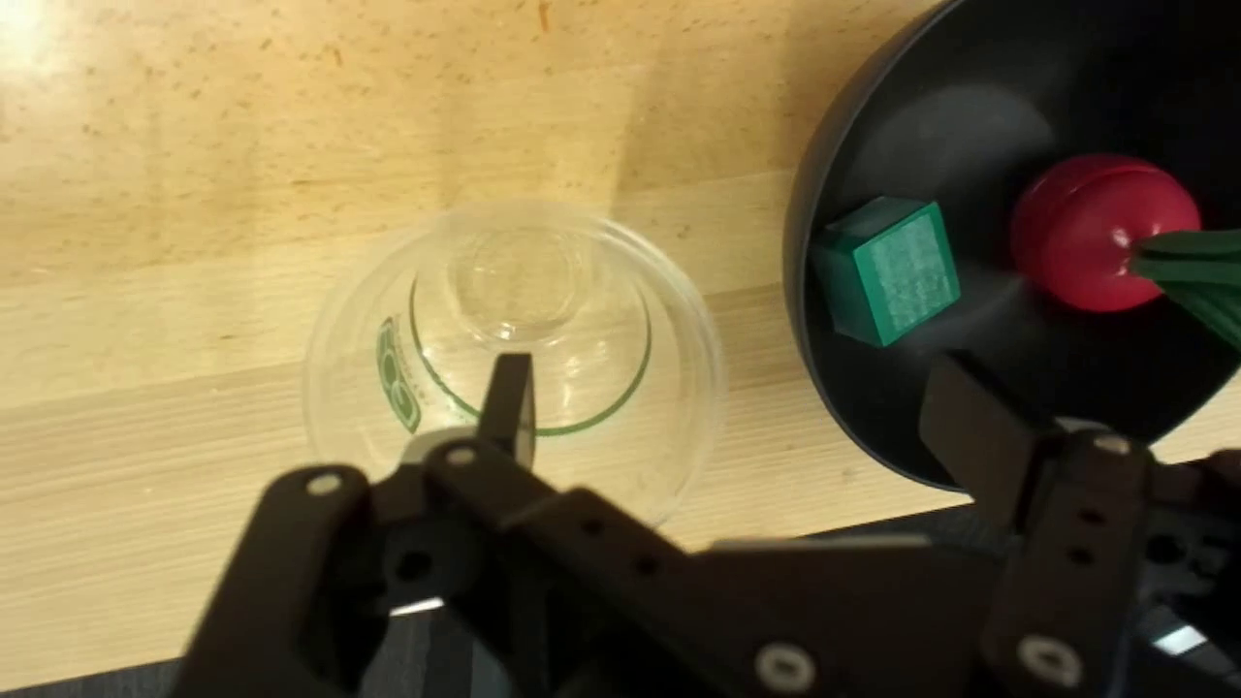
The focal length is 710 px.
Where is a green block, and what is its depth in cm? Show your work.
Location: (903, 270)
Endpoints: (864, 204), (908, 332)
Span in pixels = √((908 - 864)² + (332 - 204)²) = 135 px
Actual span ≈ 4.9 cm
Depth = focal length × actual span / span in pixels = 710 × 4.9 / 135 = 25.8 cm
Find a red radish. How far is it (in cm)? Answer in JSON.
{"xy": [1105, 233], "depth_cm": 23.4}
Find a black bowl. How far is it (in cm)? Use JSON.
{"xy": [874, 435], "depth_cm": 23.9}
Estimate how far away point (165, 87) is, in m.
0.22
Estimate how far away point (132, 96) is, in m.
0.22
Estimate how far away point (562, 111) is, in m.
0.24
